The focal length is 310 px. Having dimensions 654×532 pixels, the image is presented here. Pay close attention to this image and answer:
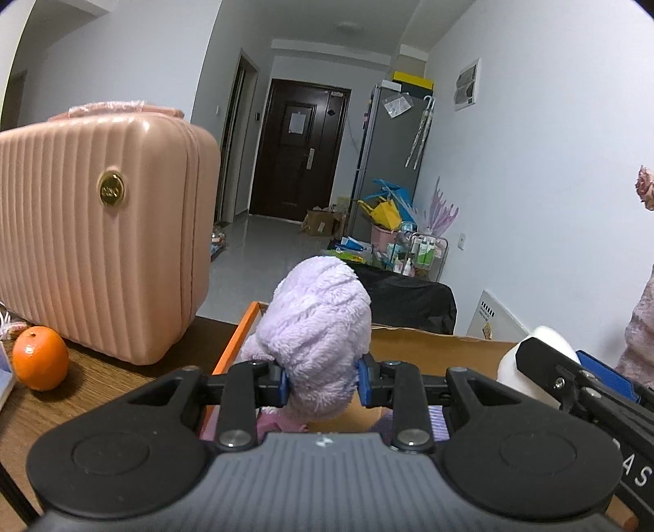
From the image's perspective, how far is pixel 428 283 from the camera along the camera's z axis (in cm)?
100.3

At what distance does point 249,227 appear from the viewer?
3802 mm

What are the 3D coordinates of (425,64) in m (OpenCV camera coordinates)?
(1.124, -2.340, 2.706)

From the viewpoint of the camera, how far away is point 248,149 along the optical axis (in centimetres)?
382.3

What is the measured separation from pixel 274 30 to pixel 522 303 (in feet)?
13.706

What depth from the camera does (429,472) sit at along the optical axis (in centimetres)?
4.7

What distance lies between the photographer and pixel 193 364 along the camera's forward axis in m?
0.287

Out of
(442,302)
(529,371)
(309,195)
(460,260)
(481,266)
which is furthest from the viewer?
(309,195)

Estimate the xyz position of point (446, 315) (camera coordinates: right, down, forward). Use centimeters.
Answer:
(41.4, 14.2, 97.9)

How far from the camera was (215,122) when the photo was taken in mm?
2557

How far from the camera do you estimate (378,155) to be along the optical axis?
2.555m

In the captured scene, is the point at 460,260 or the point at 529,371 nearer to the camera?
the point at 529,371

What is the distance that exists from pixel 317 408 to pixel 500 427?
0.248 feet

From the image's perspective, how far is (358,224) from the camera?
2.802m

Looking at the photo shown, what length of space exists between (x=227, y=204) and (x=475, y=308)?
3.167 m

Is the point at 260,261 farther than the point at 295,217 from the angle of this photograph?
No

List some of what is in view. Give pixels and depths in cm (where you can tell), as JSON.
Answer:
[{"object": "fluffy lilac plush", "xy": [319, 327], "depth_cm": 11.2}, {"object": "orange", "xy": [40, 358]}, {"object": "ribbed pink suitcase", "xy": [98, 246], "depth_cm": 19.8}, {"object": "orange-edged cardboard box", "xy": [241, 332]}, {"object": "white ball", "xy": [512, 371], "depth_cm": 13.5}]

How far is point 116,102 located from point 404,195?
7.336 feet
